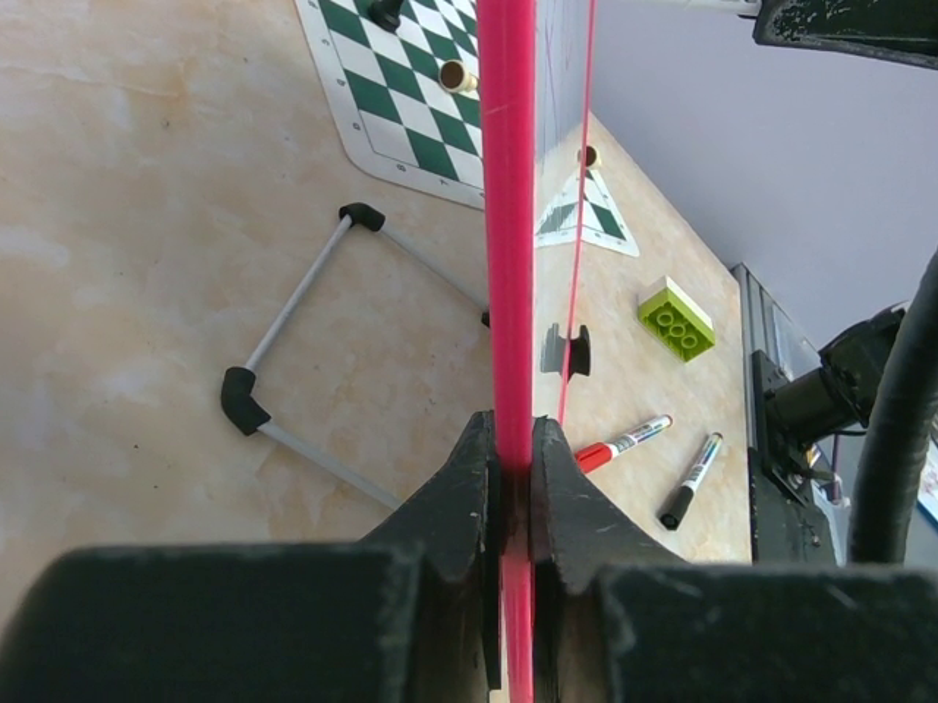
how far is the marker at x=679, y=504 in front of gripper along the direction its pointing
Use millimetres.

107

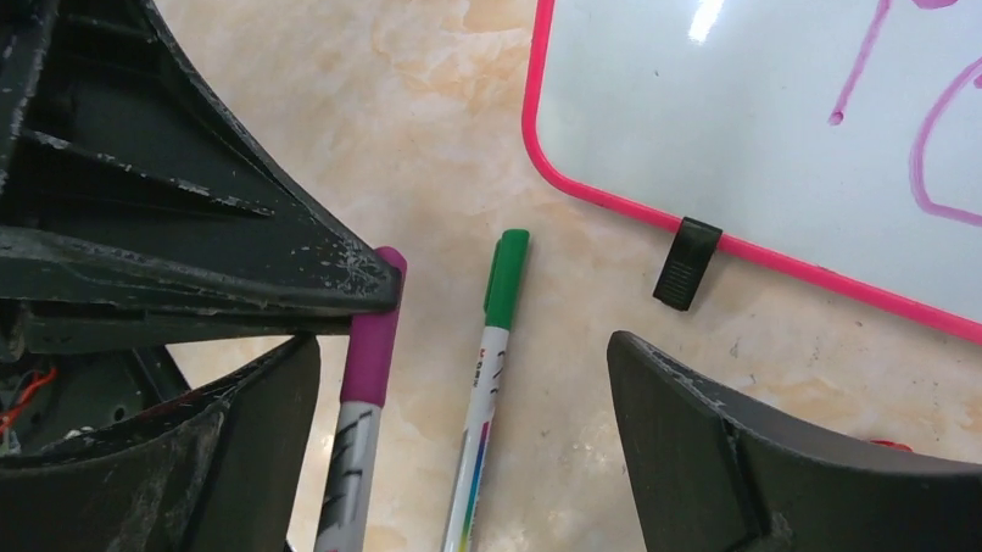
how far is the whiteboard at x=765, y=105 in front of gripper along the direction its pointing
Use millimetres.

57

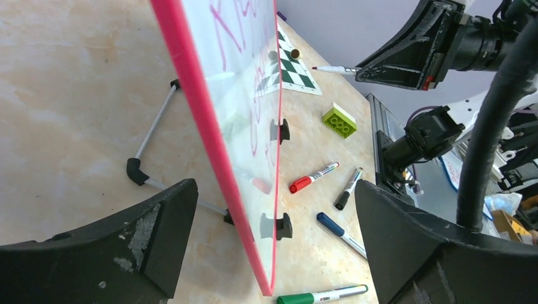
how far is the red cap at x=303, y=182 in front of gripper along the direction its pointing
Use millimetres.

127

